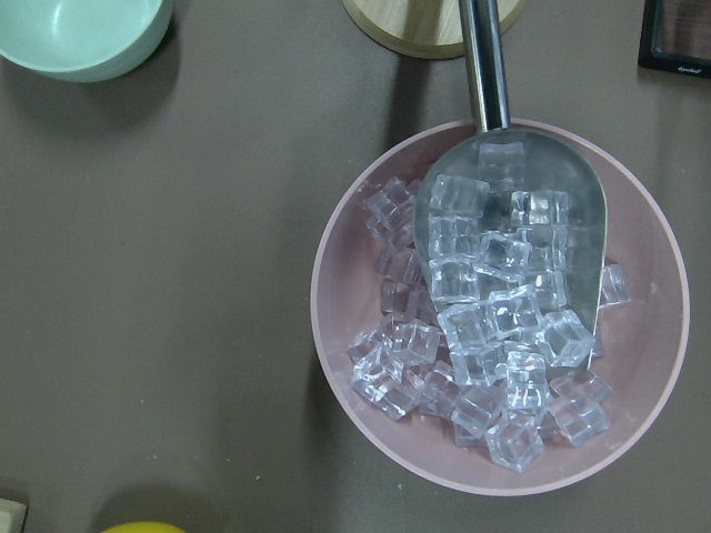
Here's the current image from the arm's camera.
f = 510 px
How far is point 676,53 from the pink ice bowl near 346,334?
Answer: 31.5 cm
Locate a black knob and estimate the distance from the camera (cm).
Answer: I can't answer that: there isn't a black knob in the photo.
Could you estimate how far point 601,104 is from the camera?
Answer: 38.0 cm
